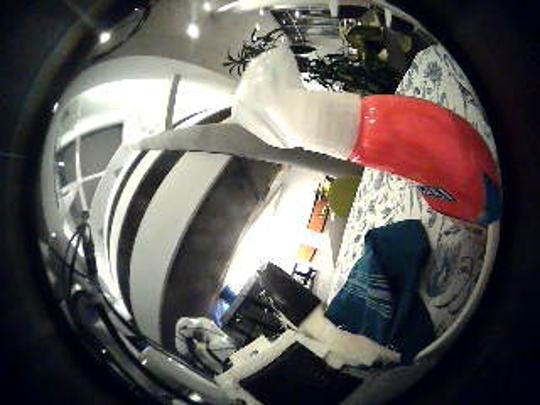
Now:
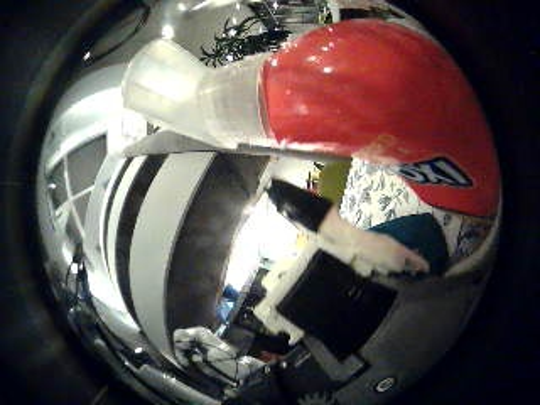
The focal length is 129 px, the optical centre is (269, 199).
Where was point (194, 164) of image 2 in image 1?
[210, 164]
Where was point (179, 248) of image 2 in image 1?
[186, 243]
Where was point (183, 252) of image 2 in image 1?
[188, 247]
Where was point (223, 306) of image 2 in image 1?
[218, 307]
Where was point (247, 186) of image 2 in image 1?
[257, 190]
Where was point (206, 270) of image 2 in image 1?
[206, 270]
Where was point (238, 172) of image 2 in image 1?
[250, 177]
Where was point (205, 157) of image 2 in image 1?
[221, 159]
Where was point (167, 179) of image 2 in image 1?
[182, 176]
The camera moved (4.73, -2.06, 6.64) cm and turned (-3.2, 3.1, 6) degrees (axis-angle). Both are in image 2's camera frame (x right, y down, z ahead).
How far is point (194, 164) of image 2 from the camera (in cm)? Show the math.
In image 1: (210, 164)
Lens distortion: too large to triangulate
Depth ≈ 194.6 cm
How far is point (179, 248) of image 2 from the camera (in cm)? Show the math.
In image 1: (186, 243)
Lens distortion: too large to triangulate
Depth ≈ 161.0 cm
